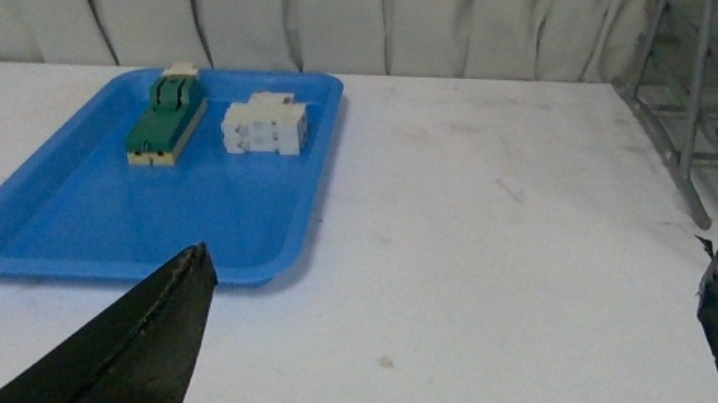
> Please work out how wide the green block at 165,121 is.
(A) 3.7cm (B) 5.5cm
B
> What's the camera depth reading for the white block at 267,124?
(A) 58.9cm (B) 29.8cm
A
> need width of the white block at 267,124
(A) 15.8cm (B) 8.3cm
B
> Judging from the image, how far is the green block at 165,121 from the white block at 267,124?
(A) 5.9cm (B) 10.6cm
B
